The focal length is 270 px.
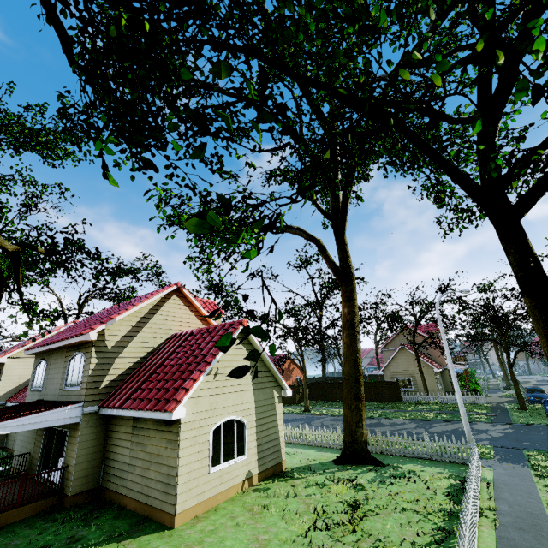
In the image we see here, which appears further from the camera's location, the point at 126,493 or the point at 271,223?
the point at 126,493

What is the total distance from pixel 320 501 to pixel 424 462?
20.5 ft

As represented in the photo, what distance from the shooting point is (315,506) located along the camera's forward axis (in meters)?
9.10

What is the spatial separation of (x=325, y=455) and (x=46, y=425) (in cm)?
1261

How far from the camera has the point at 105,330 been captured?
12.7m

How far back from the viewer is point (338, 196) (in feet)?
57.9

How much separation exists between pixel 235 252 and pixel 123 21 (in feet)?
26.5

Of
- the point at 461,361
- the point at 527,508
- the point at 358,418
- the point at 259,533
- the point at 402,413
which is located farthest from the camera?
the point at 461,361

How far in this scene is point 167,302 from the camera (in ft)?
51.2

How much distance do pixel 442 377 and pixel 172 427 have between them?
127ft

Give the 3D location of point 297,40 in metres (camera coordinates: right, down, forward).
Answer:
(0.71, -7.03, 8.26)

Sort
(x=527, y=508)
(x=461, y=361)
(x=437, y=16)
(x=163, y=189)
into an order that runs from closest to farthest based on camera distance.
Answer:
(x=163, y=189), (x=527, y=508), (x=437, y=16), (x=461, y=361)

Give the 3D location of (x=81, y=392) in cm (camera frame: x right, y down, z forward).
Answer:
(-820, 506, 1169)

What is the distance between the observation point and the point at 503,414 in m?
22.5

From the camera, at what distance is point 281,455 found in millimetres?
12852

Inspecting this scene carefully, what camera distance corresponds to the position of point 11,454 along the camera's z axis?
1831 cm

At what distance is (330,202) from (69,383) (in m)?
17.2

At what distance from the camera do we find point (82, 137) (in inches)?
611

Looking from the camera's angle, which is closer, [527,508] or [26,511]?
[527,508]

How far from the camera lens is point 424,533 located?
7.39 metres

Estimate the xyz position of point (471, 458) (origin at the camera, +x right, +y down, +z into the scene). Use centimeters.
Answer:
(719, 672, 998)

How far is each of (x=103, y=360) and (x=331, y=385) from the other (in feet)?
100.0

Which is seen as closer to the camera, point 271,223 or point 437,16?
point 271,223
